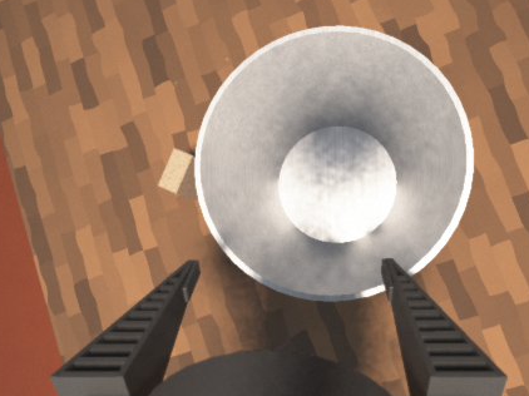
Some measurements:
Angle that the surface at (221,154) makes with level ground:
70°
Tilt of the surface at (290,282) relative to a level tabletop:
72°
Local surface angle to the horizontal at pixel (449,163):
70°
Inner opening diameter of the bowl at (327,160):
6.0 inches
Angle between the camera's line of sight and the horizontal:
74°
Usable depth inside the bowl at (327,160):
3.1 inches
